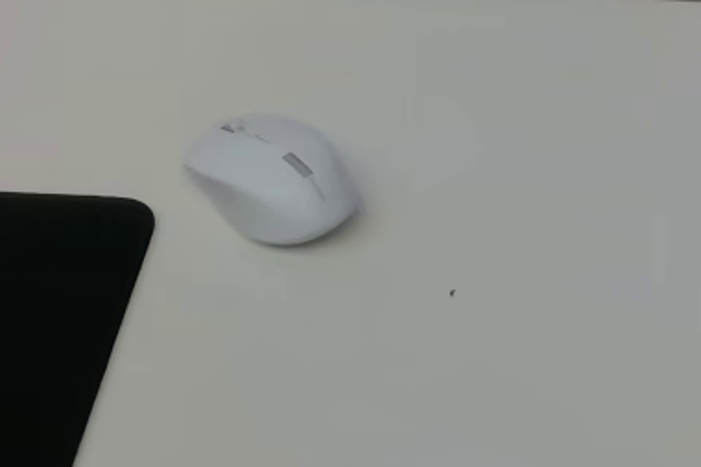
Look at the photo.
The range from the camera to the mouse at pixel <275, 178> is 51 cm.
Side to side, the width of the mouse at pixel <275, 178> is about 6 cm.
